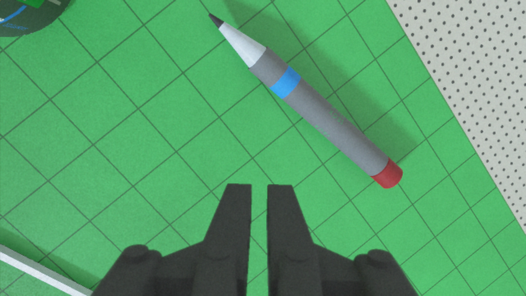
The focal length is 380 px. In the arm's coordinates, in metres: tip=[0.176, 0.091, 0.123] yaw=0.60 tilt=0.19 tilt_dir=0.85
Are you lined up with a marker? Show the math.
Marker: at (312, 106)
Going straight down, the gripper lands at: (229, 144)
Error right in the image ≈ 0.040 m
Error up in the image ≈ 0.022 m
Image right, in the arm's axes = (cos(yaw), sin(yaw)) = (cos(0.60), sin(0.60)) = (0.825, 0.565)
Image up, in the arm's axes = (-sin(yaw), cos(yaw)) = (-0.565, 0.825)
Move = error right · image right + error up · image up = 0.040 · (0.825, 0.565) + 0.022 · (-0.565, 0.825) = (0.021, 0.041) m
Target = tip + move = (0.176, 0.091) + (0.021, 0.041) = (0.197, 0.132) m
Distance to move = √(0.021² + 0.041²) = 0.046 m
Lined up (within 0.02 m)? 0.046 ≥ 0.02, so no
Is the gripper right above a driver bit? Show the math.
Driver bit: at (42, 272)
Going straight down, the gripper lands at: (229, 144)
Error right in the image ≈ -0.096 m
Error up in the image ≈ -0.064 m
Image right, in the arm's axes = (cos(yaw), sin(yaw)) = (cos(0.60), sin(0.60)) = (0.825, 0.565)
Image up, in the arm's axes = (-sin(yaw), cos(yaw)) = (-0.565, 0.825)
Move = error right · image right + error up · image up = -0.096 · (0.825, 0.565) + (-0.064) · (-0.565, 0.825) = (-0.043, -0.107) m
Target = tip + move = (0.176, 0.091) + (-0.043, -0.107) = (0.133, -0.016) m
Distance to move = √((-0.043)² + (-0.107)²) = 0.115 m
Lined up (within 0.02 m)? 0.115 ≥ 0.02, so no
